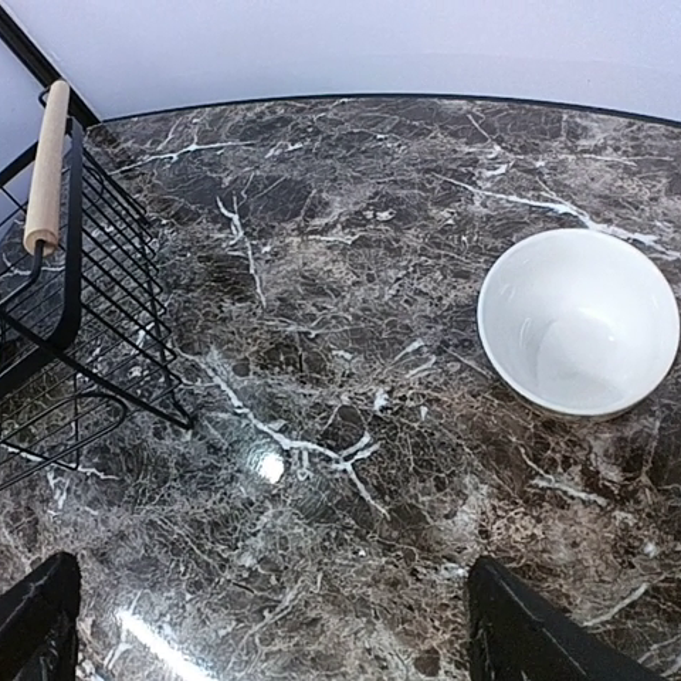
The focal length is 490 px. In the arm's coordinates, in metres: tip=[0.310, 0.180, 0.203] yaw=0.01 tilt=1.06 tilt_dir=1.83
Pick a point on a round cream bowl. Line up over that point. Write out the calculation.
Round cream bowl: at (576, 308)
Spot straight below the gripper: (412, 598)
Offset right in the picture: about 0.131 m
Offset up in the picture: about 0.154 m
Picture right, in the arm's axes = (cos(yaw), sin(yaw)) = (cos(0.01), sin(0.01)) = (1.000, 0.010)
Picture up, in the arm's axes = (-sin(yaw), cos(yaw)) = (-0.010, 1.000)
Move = offset right * picture right + offset up * picture up = 0.131 * (1.000, 0.010) + 0.154 * (-0.010, 1.000) = (0.129, 0.155) m
Target = tip + move = (0.310, 0.180) + (0.129, 0.155) = (0.439, 0.335) m
Length of the move = sqrt(0.129^2 + 0.155^2) = 0.202 m
Lined up to begin with (within 0.02 m)? 0.202 >= 0.02, so no
